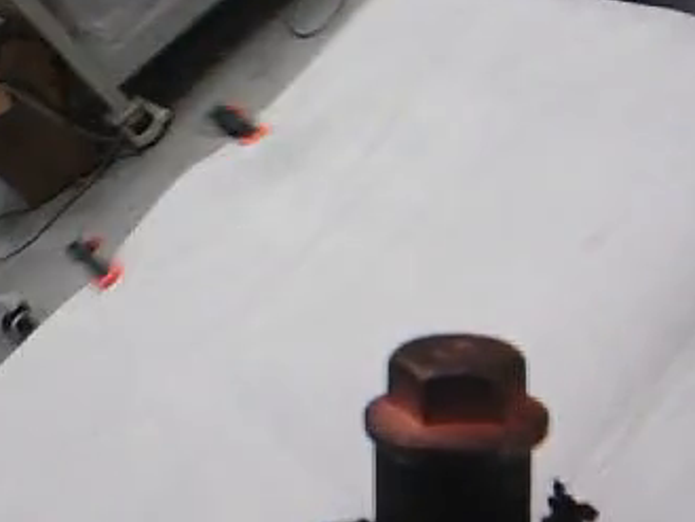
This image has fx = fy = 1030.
distance from the rusty bolt @ [457, 383] to the point at [301, 161] is roughly 0.554m
The point at [480, 75] lies at a distance from the point at [353, 265] of about 0.147m.
The range from the camera to the rusty bolt @ [457, 383] is 0.104m.
Measured from the camera, the farther of the point at [552, 178] and the point at [3, 136] is the point at [3, 136].
Taking depth into account, the point at [552, 178] and the point at [3, 136] are 2.247m apart.
The vector from the point at [224, 100] to the point at [598, 187] has a length of 2.152m.
As for the point at [598, 187] and the point at [224, 100], the farther away is the point at [224, 100].
The point at [301, 161] and the point at [353, 265] differ in depth, and the closer of them is the point at [353, 265].
